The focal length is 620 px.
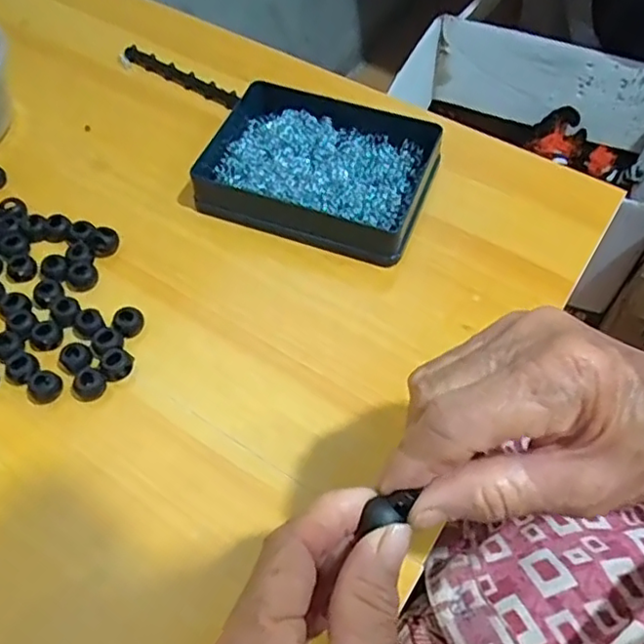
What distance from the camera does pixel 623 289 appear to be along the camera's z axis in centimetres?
82.2

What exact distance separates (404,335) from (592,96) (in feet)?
2.402

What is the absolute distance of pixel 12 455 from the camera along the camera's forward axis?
13.15 inches

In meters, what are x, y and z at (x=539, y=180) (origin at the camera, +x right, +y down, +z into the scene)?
(0.153, -0.100, 0.436)

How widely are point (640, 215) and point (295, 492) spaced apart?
611mm

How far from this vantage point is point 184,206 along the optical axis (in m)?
0.429

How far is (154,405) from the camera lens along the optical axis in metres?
0.349

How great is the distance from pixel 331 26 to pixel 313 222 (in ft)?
2.781

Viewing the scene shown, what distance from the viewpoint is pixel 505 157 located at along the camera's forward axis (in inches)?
17.58

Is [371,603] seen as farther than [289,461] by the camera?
No

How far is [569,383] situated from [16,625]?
26.9 cm

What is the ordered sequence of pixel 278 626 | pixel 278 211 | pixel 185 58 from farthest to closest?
pixel 185 58 > pixel 278 211 > pixel 278 626

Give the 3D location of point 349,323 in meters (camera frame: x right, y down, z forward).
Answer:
(0.017, 0.001, 0.376)

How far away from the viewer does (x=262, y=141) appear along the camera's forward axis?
0.433 metres

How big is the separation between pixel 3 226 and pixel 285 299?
19.4 cm

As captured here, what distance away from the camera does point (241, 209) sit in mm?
410

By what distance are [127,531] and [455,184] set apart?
0.305 metres

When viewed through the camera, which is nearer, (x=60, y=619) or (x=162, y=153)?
(x=60, y=619)

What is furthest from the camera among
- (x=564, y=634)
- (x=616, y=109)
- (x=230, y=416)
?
(x=616, y=109)

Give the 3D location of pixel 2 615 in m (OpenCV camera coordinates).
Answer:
(-0.150, 0.138, 0.291)

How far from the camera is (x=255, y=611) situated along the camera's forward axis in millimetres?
190

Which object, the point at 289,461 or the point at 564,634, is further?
the point at 289,461

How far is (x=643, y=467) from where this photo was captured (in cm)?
20.9
